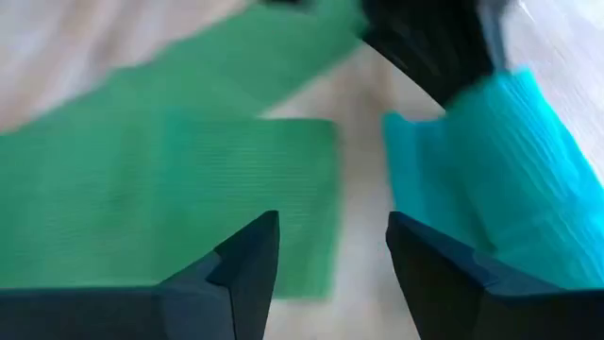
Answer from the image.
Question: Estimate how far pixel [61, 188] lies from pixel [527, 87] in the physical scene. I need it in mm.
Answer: 231

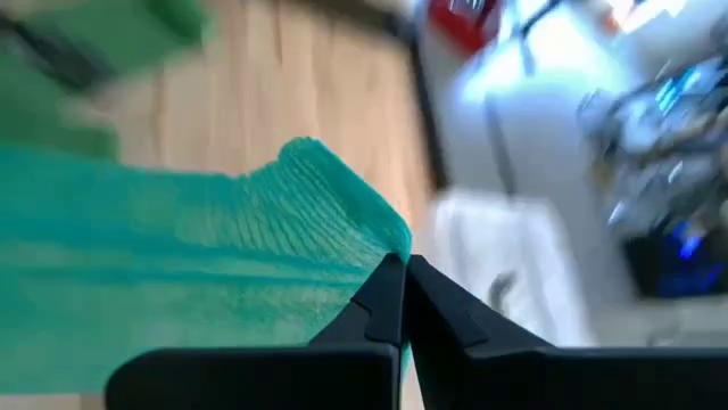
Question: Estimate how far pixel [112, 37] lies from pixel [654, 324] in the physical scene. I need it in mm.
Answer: 3407

